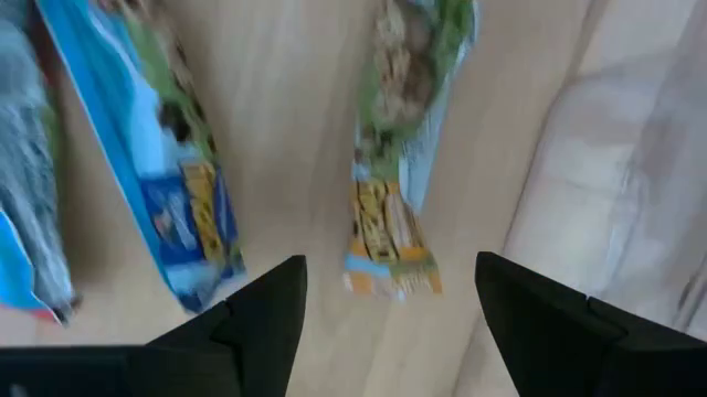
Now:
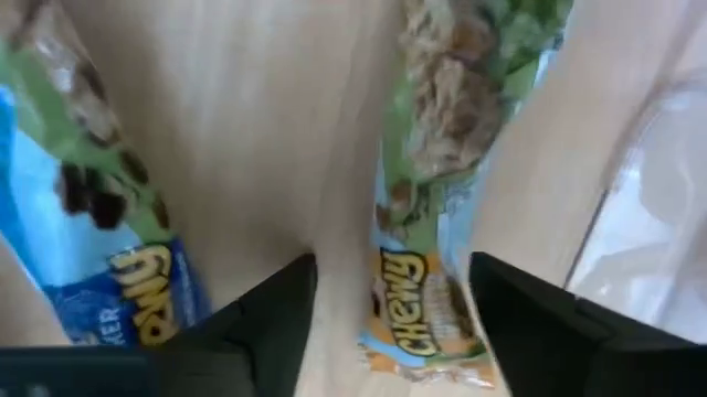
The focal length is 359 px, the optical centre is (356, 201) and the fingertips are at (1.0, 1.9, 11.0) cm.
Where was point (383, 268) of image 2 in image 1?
[358, 194]
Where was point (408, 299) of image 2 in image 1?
[374, 212]
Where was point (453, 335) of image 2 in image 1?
[407, 244]
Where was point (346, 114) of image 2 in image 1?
[337, 91]
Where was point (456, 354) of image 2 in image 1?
[412, 261]
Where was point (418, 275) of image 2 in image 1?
[381, 194]
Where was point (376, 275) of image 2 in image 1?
[354, 202]
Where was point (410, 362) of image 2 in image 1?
[380, 274]
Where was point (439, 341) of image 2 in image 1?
[397, 248]
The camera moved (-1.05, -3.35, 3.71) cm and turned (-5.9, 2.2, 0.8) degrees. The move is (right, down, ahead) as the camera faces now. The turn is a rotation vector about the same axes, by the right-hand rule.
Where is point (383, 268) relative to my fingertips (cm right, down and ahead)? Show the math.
In image 1: (358, 194)
Lens distortion: small
Corrected for the turn = (358, 194) rotated by (5.9, -2.2, -0.8) degrees = (344, 157)
Parallax in y = 157 - 268 = -111 px
Pixels from centre = 157 - 201 = -44 px
Depth = (focal length × move down - pixels from centre × move ahead) / parallax = (359 × (-3.35) - (-44) × 3.71) / (-111) = (-1202.65 - (-163.24)) / (-111) = -1039.41 / (-111) = 9.4 cm
Right of the camera = (x - centre x) × depth / focal length = (383 - 356) × 9.4 / 359 = 0.7 cm
Down from the camera = (y - centre y) × depth / focal length = (268 - 201) × 9.4 / 359 = 1.8 cm
Offset = (right, down, depth) - fingertips = (0.7, 1.8, 9.4) - (1.0, 1.9, 11.0) = (-0.3, -0.1, -1.6) cm
Between the fingers? yes
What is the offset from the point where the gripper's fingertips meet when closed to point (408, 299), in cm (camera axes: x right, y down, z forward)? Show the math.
In image 1: (374, 212)
Lens distortion: small
Corrected for the turn = (374, 212) rotated by (5.9, -2.2, -0.8) degrees = (360, 175)
Parallax in y = 175 - 299 = -124 px
Pixels from centre = 175 - 201 = -26 px
Depth = (focal length × move down - pixels from centre × move ahead) / parallax = (359 × (-3.35) - (-26) × 3.71) / (-124) = (-1202.65 - (-96.46)) / (-124) = -1106.19 / (-124) = 8.9 cm
Right of the camera = (x - centre x) × depth / focal length = (408 - 356) × 8.9 / 359 = 1.3 cm
Down from the camera = (y - centre y) × depth / focal length = (299 - 201) × 8.9 / 359 = 2.4 cm
Offset = (right, down, depth) - fingertips = (1.3, 2.4, 8.9) - (1.0, 1.9, 11.0) = (0.3, 0.5, -2.1) cm
Between the fingers? yes
